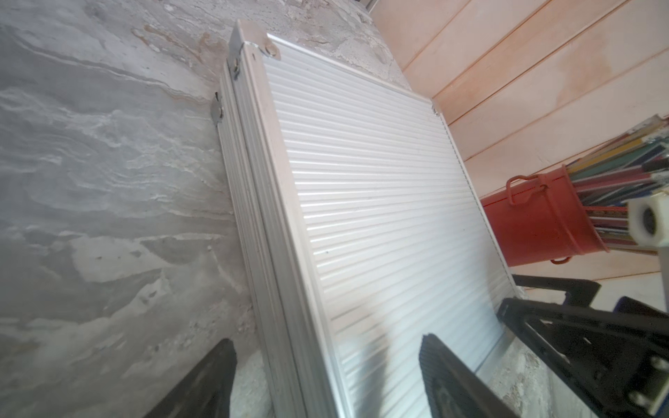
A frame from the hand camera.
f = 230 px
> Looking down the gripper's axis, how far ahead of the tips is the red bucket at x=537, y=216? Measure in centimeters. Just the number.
15.9
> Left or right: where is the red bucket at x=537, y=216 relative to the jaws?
right
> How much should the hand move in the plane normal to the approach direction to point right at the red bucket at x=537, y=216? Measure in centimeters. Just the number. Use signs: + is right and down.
(22.3, 2.6)
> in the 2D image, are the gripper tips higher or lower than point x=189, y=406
higher
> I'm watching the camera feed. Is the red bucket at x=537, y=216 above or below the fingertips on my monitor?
above
